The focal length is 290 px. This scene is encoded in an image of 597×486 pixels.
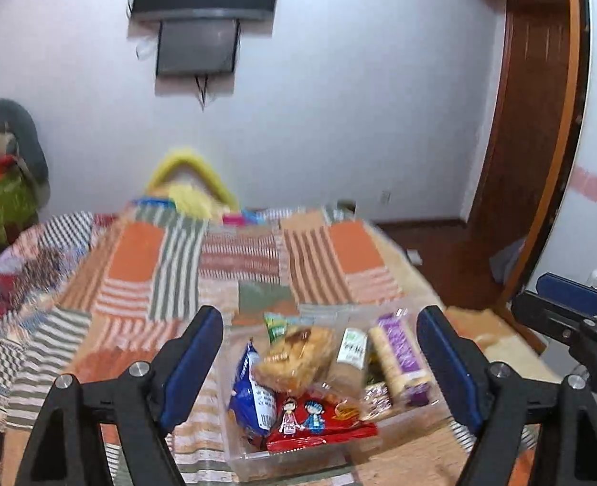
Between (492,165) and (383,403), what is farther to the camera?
(492,165)

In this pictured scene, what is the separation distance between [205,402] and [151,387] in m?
0.275

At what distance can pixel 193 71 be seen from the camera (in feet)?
3.811

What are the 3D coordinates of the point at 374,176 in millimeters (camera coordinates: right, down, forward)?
(488, -429, 1828)

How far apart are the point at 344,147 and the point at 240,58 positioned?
0.790 m

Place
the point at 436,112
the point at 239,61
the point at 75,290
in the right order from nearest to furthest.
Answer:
the point at 75,290 → the point at 239,61 → the point at 436,112

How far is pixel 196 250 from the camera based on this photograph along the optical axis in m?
0.634

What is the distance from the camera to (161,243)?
647mm

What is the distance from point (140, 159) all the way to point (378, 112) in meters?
1.396

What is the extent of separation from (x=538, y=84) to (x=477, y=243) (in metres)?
1.318

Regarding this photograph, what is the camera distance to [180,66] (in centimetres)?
112.6

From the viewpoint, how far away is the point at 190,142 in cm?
140.1

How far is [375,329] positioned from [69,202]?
175.7cm

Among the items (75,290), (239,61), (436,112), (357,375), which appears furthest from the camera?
(436,112)

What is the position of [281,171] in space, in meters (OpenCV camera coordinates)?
(-0.102, -0.406, 1.632)

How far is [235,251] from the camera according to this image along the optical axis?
65.0 cm

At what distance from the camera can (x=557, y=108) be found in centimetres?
116.1

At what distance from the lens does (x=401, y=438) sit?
0.253m

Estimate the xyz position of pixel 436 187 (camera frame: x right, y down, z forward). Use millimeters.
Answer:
(1043, -416, 2030)

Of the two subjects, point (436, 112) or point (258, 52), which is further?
point (436, 112)

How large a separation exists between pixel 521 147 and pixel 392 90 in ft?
3.357

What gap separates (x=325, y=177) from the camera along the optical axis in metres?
1.729

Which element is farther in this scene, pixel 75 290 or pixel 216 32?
pixel 216 32
